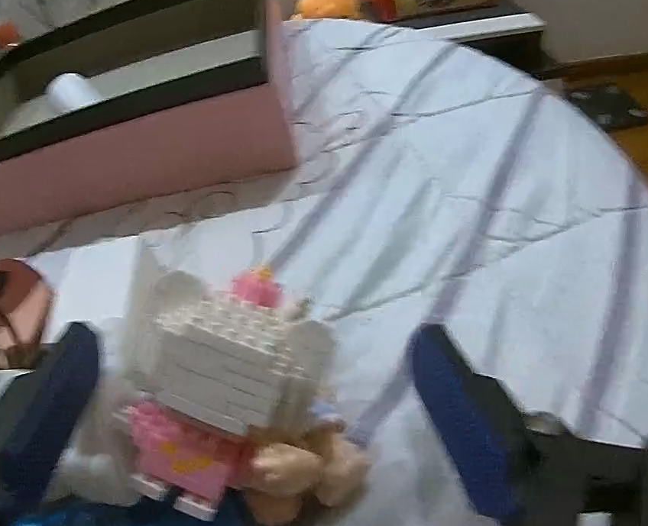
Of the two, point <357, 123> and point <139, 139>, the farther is point <357, 123>.
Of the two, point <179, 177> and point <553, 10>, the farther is point <553, 10>.
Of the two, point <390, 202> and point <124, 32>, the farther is point <124, 32>.
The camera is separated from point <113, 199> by 22.6 centimeters.
